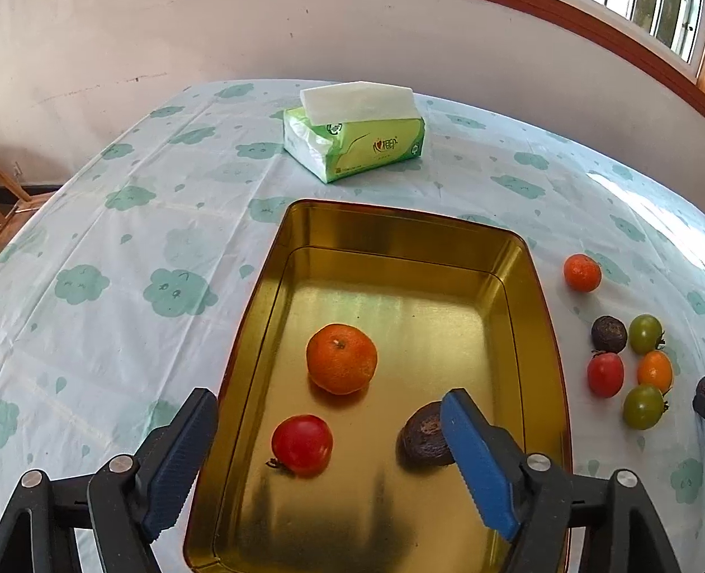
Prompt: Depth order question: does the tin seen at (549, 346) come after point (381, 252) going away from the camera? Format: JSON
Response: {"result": false}

